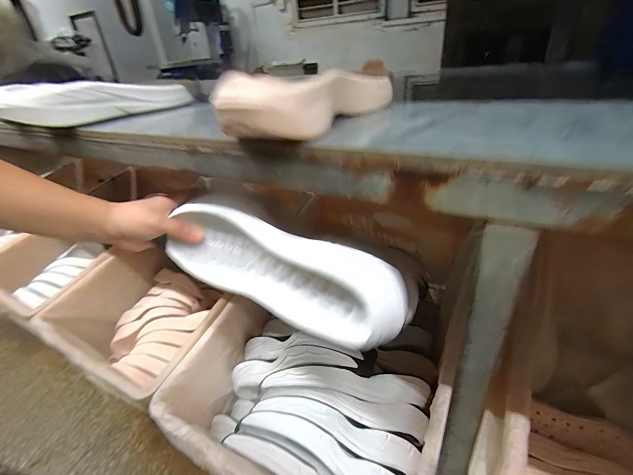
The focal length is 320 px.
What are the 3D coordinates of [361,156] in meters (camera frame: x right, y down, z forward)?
(0.031, -0.057, 0.227)

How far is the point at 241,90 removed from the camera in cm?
22.2

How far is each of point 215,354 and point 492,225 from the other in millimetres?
615

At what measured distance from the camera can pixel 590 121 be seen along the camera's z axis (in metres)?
0.308

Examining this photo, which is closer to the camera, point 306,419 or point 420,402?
point 306,419

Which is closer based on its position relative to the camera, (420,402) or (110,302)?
(420,402)

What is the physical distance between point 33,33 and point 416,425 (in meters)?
2.061

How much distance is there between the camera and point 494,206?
195 mm

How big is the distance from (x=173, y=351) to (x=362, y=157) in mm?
754

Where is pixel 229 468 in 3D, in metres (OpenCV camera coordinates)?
(-0.127, 0.334, 0.467)

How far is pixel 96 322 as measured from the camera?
89.5 centimetres

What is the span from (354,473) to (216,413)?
335 mm

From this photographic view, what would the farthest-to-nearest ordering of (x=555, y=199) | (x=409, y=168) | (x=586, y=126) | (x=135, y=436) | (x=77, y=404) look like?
1. (x=77, y=404)
2. (x=135, y=436)
3. (x=586, y=126)
4. (x=409, y=168)
5. (x=555, y=199)

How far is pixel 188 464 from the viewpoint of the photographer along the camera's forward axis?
923mm

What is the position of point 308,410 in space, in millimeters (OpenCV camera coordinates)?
(-13, 287, 537)

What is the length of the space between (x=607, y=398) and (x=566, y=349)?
0.370 feet

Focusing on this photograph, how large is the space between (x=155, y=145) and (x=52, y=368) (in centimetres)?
146.8

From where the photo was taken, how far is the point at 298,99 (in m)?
0.240

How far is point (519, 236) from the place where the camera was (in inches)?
7.84

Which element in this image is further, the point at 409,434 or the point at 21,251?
the point at 21,251

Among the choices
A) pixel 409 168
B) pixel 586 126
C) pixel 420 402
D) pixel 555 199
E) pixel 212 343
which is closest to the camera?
pixel 555 199

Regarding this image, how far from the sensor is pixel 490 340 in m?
0.244

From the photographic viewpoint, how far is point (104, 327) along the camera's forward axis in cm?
91.3
